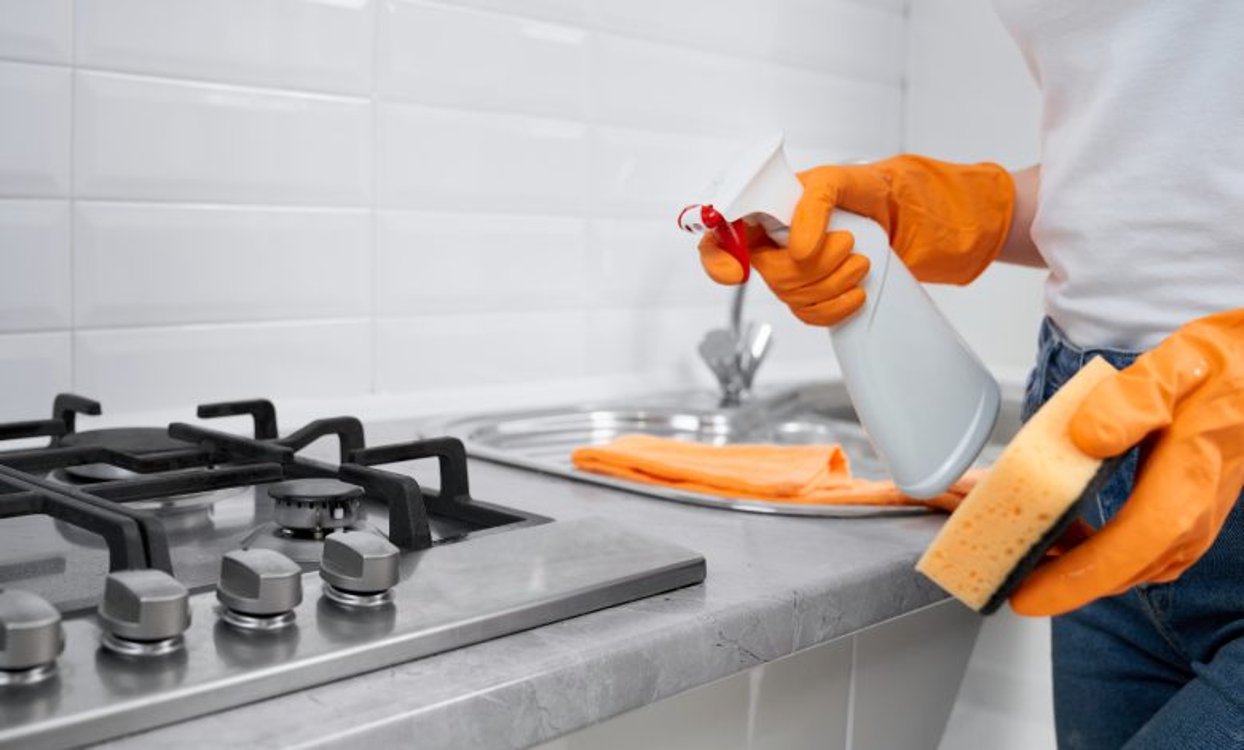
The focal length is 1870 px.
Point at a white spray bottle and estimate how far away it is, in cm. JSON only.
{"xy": [879, 339], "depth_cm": 119.6}
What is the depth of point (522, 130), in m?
1.702
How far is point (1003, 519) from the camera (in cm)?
97.0
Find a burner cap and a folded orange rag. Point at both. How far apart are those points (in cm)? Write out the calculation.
Burner cap: pixel (126, 441), depth: about 125.1 cm
Folded orange rag: pixel (753, 471), depth: about 132.8 cm
Difference in the image plane: about 42.6 cm
Depth difference = 132.8 - 125.1 = 7.7 cm
Total distance = sqrt(difference in the image plane^2 + depth difference^2) = sqrt(42.6^2 + 7.7^2) = 43.3 cm
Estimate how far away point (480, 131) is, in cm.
166.7
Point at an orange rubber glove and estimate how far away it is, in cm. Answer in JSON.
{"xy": [911, 219], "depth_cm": 135.1}
